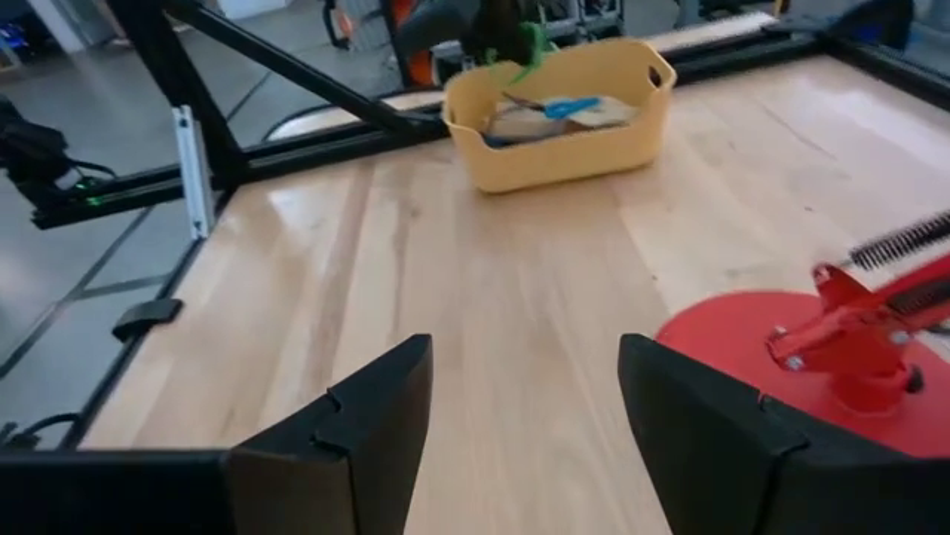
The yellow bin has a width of 7 in.
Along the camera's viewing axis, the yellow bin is 20 in out.
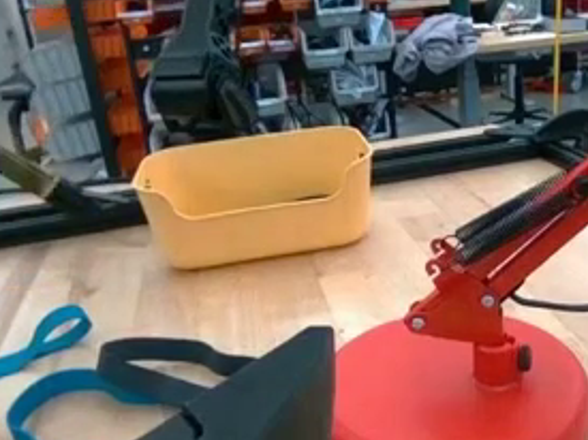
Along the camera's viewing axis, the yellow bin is 27 in out.
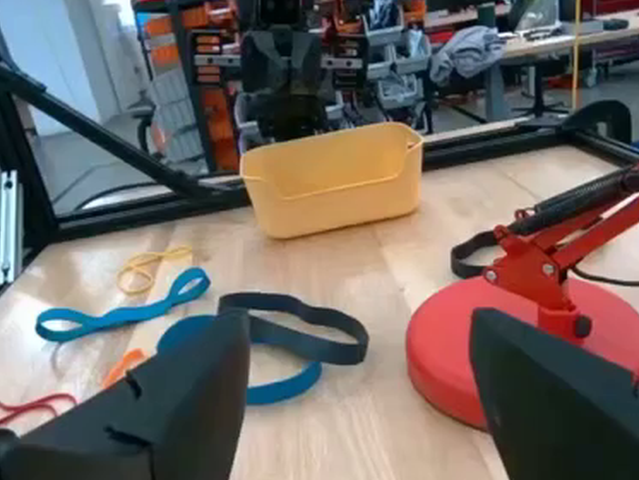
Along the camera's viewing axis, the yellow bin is 27 in out.
